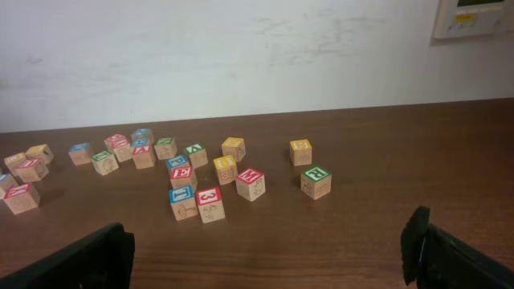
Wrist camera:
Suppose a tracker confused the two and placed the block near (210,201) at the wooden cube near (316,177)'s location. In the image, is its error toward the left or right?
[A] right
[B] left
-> A
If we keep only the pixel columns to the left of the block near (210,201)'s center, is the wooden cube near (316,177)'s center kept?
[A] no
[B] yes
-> A
